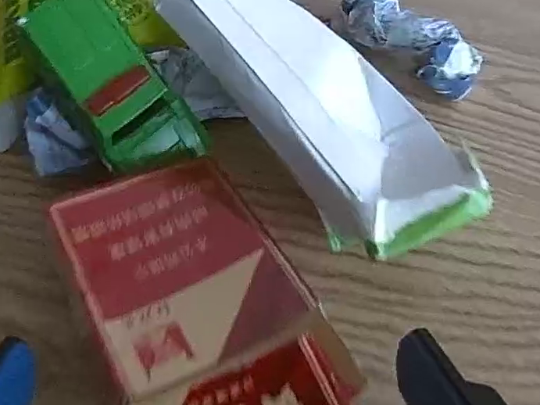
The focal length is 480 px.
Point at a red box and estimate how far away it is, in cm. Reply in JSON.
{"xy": [235, 377], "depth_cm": 10.2}
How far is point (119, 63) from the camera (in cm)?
13.7
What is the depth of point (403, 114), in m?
0.133
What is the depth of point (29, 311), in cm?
14.5
